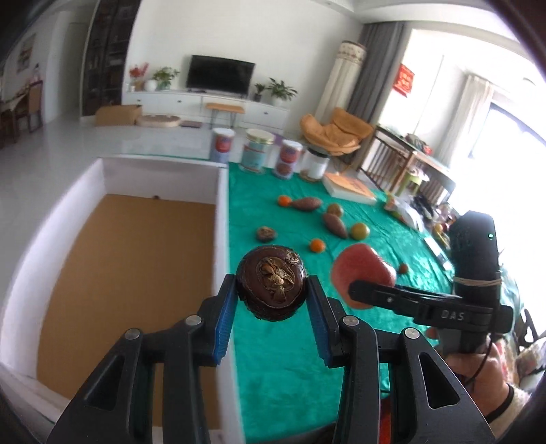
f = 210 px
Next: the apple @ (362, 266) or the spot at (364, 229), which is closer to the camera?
apple @ (362, 266)
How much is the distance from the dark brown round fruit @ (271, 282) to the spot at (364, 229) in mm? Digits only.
483
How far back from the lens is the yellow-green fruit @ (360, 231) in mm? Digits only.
521
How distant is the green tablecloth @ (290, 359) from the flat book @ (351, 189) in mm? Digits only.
622
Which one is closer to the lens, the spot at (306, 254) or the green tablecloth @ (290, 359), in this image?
green tablecloth @ (290, 359)
